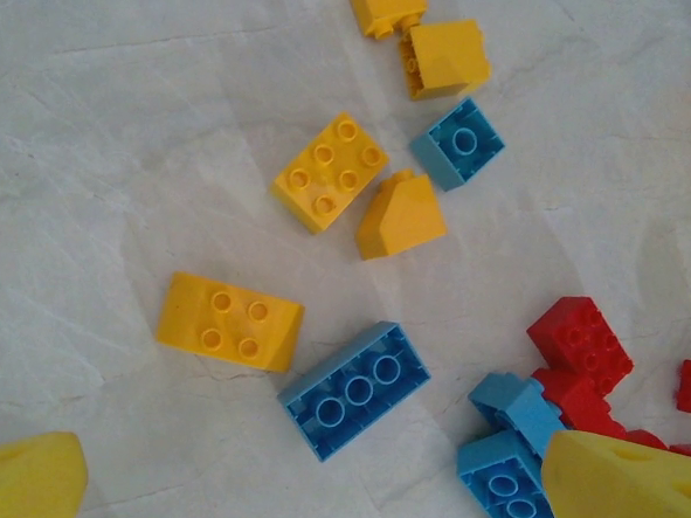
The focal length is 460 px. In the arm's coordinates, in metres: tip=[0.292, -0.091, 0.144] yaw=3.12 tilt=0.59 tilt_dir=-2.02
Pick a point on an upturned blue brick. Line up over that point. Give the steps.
Upturned blue brick: at (354, 388)
Where the gripper would land: (240, 377)
Gap right in the image ≈ 0.051 m
Gap up in the image ≈ -0.005 m
Image right, in the arm's axes = (cos(yaw), sin(yaw)) = (cos(3.12), sin(3.12)) = (-1.000, 0.022)
Image up, in the arm's axes = (-sin(yaw), cos(yaw)) = (-0.022, -1.000)
Move = gap right × image right + gap up × image up = 0.051 × (-1.000, 0.022) + (-0.005) × (-0.022, -1.000) = (-0.051, 0.006) m
Goal = tip + move = (0.292, -0.091) + (-0.051, 0.006) = (0.241, -0.085) m
Distance to move = √((-0.051)² + 0.006²) = 0.051 m
Lined up to begin with (within 0.02 m)? 0.051 ≥ 0.02, so no
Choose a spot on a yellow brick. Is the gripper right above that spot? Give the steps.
Yellow brick: at (230, 320)
Where the gripper would land: (240, 377)
Gap right in the image ≈ -0.007 m
Gap up in the image ≈ 0.027 m
Image right, in the arm's axes = (cos(yaw), sin(yaw)) = (cos(3.12), sin(3.12)) = (-1.000, 0.022)
Image up, in the arm's axes = (-sin(yaw), cos(yaw)) = (-0.022, -1.000)
Move = gap right × image right + gap up × image up = -0.007 × (-1.000, 0.022) + 0.027 × (-0.022, -1.000) = (0.006, -0.027) m
Goal = tip + move = (0.292, -0.091) + (0.006, -0.027) = (0.298, -0.118) m
Distance to move = √(0.006² + (-0.027)²) = 0.028 m
Lined up (within 0.02 m)? 0.028 ≥ 0.02, so no
